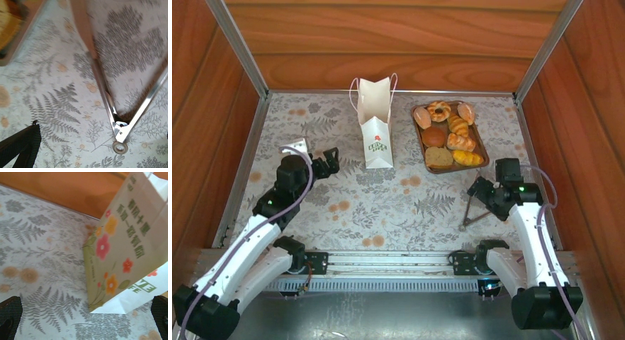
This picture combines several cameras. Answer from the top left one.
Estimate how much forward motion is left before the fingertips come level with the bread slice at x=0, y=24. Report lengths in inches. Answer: 5.8 inches.
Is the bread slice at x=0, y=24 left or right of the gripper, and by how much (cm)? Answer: 15.3 centimeters left.
